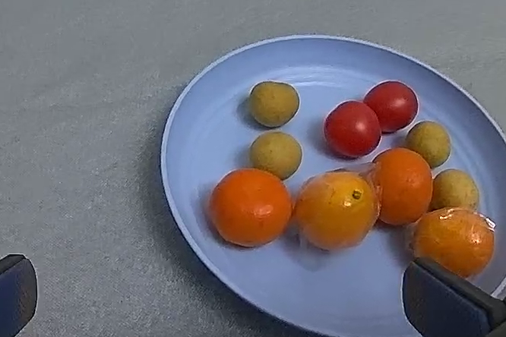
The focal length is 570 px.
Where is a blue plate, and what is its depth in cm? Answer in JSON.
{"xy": [337, 294], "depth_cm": 26.3}
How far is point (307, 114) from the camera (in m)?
0.338
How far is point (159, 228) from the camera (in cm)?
28.3
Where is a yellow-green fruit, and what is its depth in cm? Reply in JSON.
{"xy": [274, 153], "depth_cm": 29.4}
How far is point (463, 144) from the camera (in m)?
0.328
